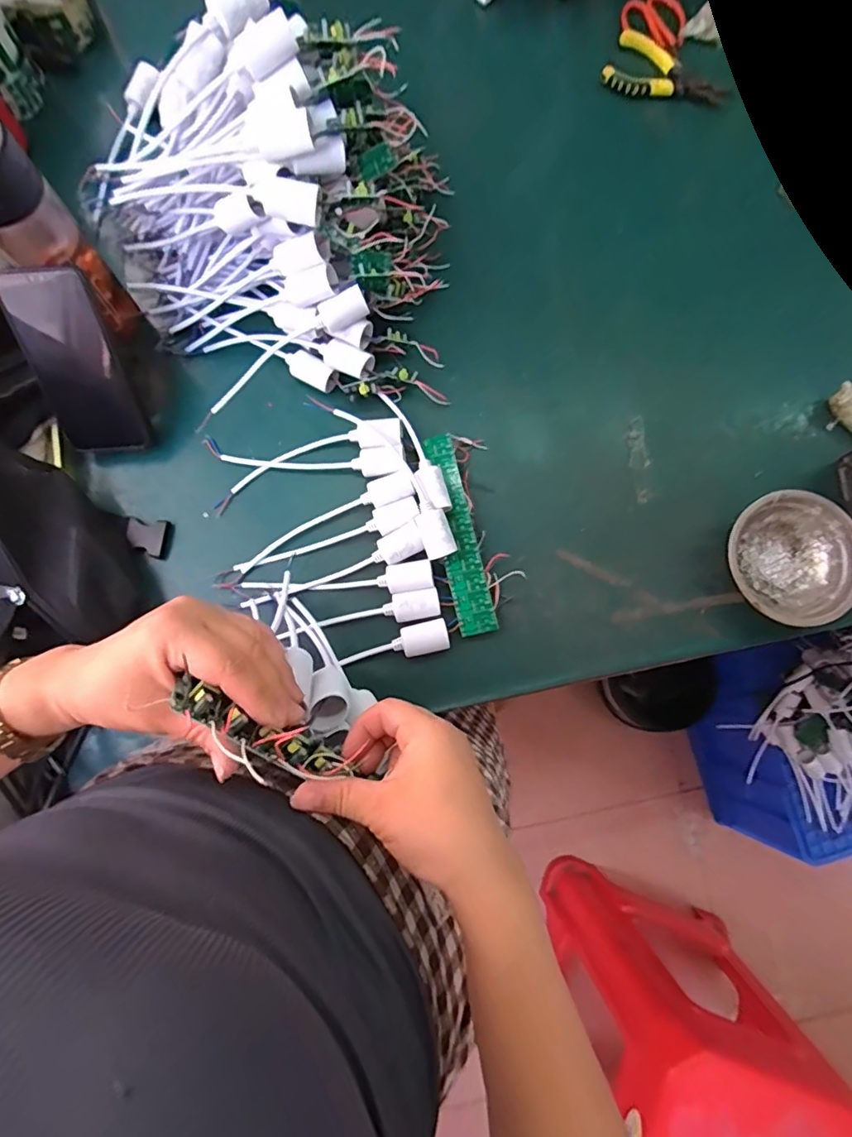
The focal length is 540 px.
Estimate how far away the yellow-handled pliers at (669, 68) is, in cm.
65.5
